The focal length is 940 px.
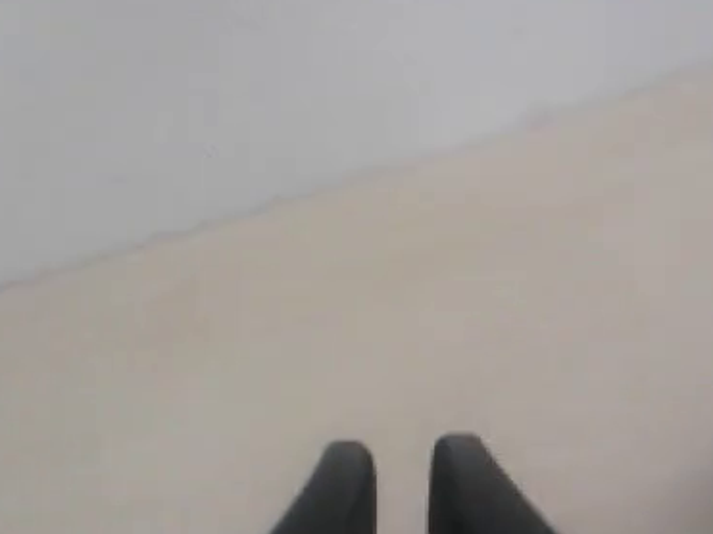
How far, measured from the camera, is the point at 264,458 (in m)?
0.472

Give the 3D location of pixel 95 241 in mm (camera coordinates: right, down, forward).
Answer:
(-157, -15, 580)

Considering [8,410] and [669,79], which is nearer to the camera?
[8,410]

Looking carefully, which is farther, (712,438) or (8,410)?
(8,410)

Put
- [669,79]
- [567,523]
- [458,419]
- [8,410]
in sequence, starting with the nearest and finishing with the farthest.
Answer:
1. [567,523]
2. [458,419]
3. [8,410]
4. [669,79]

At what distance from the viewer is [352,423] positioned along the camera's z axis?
0.480m

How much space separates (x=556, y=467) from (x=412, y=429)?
7.4 cm

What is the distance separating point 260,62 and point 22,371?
220 mm

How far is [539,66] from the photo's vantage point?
1.987 feet

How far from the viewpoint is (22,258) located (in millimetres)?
572

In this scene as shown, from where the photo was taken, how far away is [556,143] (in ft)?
2.126

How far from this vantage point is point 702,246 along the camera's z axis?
545mm

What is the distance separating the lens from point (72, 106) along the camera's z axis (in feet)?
1.725

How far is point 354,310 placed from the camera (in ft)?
1.788

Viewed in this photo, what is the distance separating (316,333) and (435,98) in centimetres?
17.1

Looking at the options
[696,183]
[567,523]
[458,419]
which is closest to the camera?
[567,523]

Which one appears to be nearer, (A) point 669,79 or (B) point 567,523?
(B) point 567,523

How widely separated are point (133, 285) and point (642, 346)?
0.306 m

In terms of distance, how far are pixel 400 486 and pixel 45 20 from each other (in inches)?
11.57

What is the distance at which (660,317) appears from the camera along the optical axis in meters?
0.507

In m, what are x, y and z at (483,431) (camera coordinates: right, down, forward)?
(0.063, 0.082, 0.465)

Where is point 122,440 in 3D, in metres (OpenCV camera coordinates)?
(-0.121, 0.090, 0.494)

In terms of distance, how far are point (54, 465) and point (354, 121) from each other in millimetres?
263
